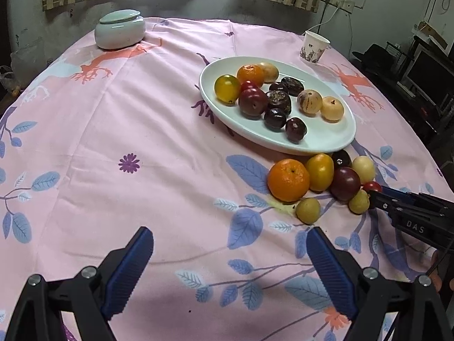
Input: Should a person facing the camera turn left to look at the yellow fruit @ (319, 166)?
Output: Yes.
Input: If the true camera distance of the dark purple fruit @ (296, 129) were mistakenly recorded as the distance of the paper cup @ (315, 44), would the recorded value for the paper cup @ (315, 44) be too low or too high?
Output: Too low.
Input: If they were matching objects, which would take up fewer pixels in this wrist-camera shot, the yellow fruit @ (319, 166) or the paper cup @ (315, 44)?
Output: The paper cup.
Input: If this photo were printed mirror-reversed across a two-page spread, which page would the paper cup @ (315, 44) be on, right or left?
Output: Left.
